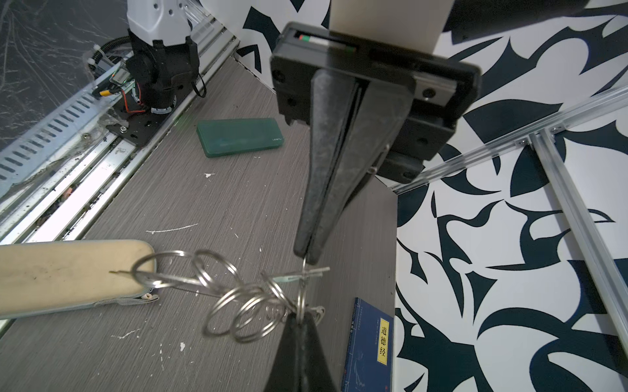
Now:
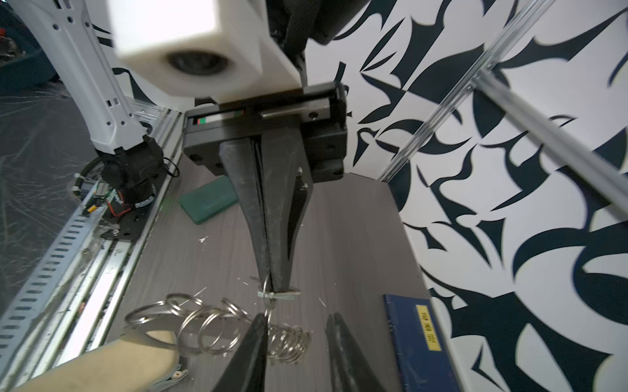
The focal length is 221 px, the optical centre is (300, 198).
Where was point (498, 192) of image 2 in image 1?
[502, 254]
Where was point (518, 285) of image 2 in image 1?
[480, 341]
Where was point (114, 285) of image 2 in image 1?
[107, 183]
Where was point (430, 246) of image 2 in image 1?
[413, 271]
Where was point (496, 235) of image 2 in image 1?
[481, 290]
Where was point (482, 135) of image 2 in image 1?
[512, 194]
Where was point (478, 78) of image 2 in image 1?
[537, 135]
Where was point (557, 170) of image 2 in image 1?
[570, 260]
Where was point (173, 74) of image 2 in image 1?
moved
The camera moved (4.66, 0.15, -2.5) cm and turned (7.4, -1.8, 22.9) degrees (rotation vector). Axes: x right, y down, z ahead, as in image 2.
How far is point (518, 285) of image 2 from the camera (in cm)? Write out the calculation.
Match in image 1: (480, 341)
Lens distortion: small, but non-square pixels can throw off triangulation
Estimated depth ≈ 46.7 cm
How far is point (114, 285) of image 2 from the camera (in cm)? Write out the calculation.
Match in image 1: (107, 183)
Lens distortion: small
Corrected for the turn = (107, 183) rotated by (-7.4, 1.8, -22.9) degrees = (130, 285)
Parallax in x = 130 − 114 = 16 px
Pixels from centre = 130 − 300 = -170 px
Depth = (focal length × move right − pixels from centre × move ahead) ÷ parallax = (221 × 4.66 − (-170) × (-2.5)) ÷ 16 = (1029.86 − 425) ÷ 16 = 604.86 ÷ 16 = 37.8 cm
